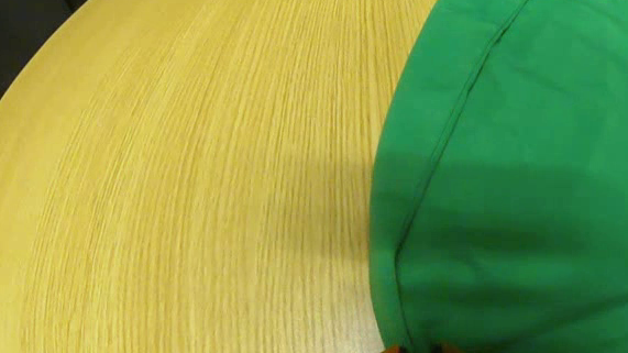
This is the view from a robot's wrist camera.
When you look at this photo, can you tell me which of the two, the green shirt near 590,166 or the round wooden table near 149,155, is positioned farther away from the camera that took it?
Probably the round wooden table.

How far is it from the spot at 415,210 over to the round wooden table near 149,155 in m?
Roughly 0.152 m.

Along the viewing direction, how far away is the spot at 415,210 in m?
0.139 m or so.

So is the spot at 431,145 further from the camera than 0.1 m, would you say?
Yep

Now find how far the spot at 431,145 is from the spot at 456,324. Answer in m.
Roughly 0.089 m in a straight line.

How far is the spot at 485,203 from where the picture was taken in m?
Roughly 0.133 m from the viewpoint.

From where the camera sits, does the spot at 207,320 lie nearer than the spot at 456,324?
Nope

